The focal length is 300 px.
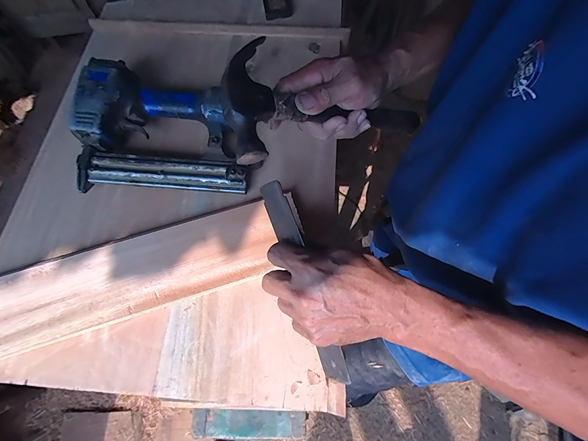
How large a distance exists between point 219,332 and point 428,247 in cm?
24.2

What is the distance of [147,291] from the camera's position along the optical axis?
1.048 feet

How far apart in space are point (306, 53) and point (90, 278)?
427 millimetres

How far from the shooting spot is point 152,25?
484 mm

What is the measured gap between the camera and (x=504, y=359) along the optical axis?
221 mm

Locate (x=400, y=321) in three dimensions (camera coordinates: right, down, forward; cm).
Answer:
(8.6, 8.2, 24.1)

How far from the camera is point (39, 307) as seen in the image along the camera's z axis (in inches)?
12.44

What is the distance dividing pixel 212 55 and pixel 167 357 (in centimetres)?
42.6

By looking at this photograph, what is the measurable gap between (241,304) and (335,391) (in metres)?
0.128

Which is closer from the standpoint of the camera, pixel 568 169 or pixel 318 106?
pixel 568 169

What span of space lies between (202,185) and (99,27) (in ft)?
1.181

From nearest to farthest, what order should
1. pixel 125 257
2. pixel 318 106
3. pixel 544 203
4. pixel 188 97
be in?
pixel 544 203
pixel 318 106
pixel 125 257
pixel 188 97

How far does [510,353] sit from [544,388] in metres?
0.030

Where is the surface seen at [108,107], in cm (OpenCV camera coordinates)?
(-22.9, -14.0, 36.5)

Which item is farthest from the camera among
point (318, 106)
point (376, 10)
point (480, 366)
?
point (376, 10)

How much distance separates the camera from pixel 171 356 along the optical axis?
12.20 inches

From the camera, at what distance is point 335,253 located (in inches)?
9.84

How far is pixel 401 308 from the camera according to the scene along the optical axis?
24.1 centimetres

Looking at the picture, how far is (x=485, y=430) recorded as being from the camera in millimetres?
1054

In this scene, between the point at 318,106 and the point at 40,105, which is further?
the point at 40,105

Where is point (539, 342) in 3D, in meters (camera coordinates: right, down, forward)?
(0.183, 0.091, 0.221)

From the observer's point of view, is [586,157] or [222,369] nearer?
[586,157]

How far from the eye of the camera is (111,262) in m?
0.332
